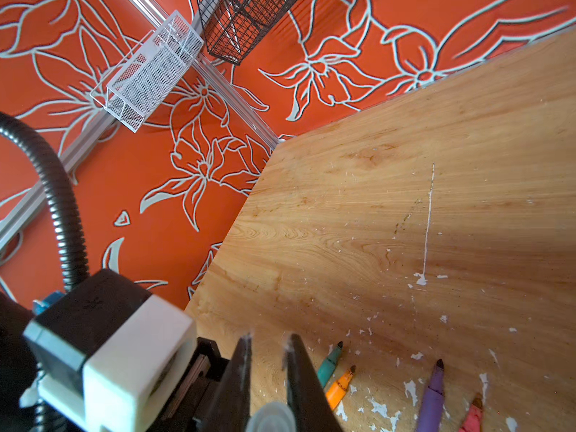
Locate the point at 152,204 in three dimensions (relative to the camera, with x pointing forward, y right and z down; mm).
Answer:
(648, -380, -30)

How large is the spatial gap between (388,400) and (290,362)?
0.769 ft

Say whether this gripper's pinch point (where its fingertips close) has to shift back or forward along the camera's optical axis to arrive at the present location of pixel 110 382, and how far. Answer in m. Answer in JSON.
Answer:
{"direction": "back", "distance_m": 0.027}

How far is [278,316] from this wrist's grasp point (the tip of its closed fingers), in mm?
337

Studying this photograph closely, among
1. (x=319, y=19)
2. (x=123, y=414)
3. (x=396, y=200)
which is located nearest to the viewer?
(x=123, y=414)

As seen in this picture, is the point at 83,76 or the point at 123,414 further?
the point at 83,76

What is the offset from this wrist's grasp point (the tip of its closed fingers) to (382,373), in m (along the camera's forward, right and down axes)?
(0.176, 0.108, 0.109)

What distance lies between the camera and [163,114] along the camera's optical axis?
662 mm

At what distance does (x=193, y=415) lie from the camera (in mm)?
128

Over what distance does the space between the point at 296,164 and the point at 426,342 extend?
50.2 centimetres

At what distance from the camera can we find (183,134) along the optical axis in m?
0.699

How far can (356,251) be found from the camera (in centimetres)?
37.9

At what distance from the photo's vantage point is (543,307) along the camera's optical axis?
0.221 metres

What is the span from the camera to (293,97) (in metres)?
0.691

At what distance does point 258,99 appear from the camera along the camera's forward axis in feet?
2.500

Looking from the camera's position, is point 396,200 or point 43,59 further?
point 43,59

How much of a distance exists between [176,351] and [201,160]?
2.354ft

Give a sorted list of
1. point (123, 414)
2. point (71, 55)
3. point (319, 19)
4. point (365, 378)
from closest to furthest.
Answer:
point (123, 414) → point (365, 378) → point (319, 19) → point (71, 55)

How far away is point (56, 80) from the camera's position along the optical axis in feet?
1.693

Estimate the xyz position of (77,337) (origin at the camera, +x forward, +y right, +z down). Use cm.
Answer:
(7.3, -6.7, 3.6)

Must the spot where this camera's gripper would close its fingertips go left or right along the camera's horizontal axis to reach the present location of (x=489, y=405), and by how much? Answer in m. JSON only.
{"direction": "right", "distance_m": 0.169}

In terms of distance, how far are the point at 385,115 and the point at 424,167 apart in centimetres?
19.1

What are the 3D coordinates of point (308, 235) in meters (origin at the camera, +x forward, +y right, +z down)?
(0.476, 0.037, 0.034)

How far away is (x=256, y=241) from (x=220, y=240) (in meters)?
0.233

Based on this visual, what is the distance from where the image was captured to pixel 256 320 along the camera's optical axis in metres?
0.443

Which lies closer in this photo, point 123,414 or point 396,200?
point 123,414

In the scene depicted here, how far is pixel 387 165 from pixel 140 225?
61.5 centimetres
